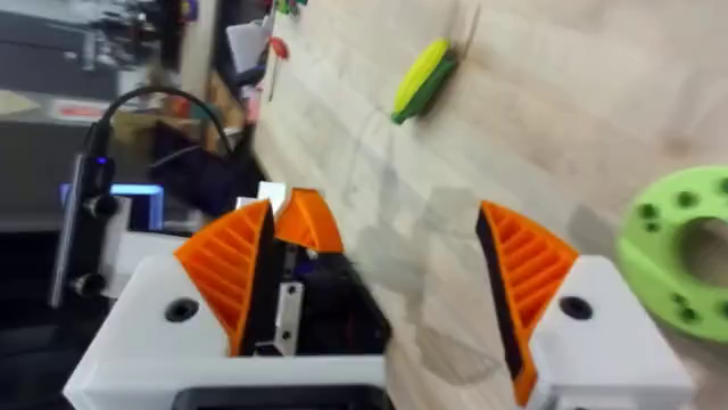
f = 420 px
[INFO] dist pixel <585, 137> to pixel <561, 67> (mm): 55
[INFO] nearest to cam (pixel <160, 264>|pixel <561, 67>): pixel <160, 264>
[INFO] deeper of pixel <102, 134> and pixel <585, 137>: pixel <102, 134>
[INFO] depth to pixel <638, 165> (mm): 259
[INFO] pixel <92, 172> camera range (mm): 331
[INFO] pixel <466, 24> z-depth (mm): 380
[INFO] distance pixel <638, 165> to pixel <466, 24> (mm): 200
